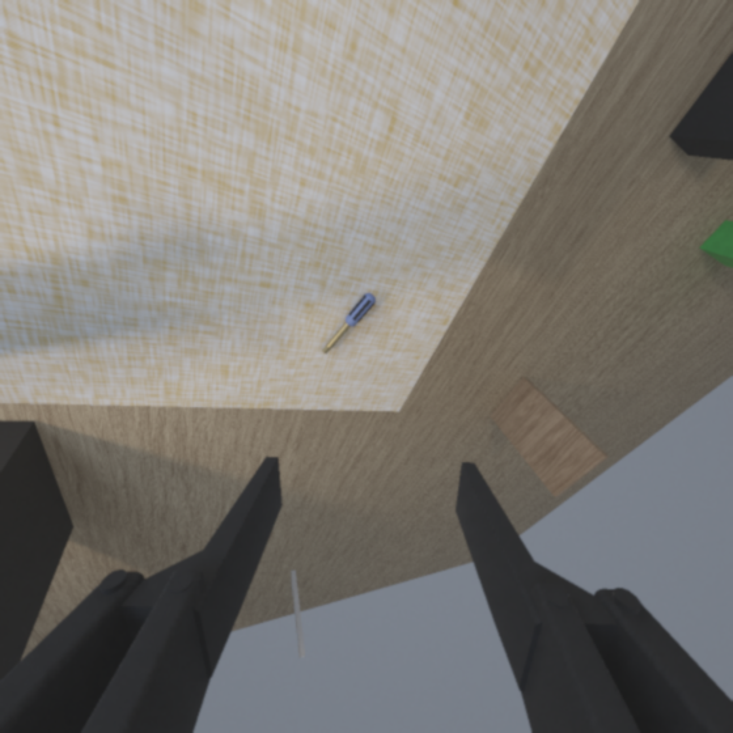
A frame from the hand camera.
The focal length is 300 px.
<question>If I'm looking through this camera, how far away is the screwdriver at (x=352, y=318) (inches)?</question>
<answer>14.1</answer>
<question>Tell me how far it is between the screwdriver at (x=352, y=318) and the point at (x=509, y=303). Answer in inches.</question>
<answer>49.6</answer>
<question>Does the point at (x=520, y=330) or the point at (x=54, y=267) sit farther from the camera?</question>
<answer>point at (x=520, y=330)</answer>
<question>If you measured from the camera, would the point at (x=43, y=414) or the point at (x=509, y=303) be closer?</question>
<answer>point at (x=43, y=414)</answer>
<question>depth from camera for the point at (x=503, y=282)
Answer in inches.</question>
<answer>50.9</answer>
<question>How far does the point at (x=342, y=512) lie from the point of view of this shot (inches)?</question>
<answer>89.5</answer>
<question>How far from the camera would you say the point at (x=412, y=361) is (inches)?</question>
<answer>18.1</answer>
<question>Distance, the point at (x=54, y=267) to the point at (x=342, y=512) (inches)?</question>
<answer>92.6</answer>
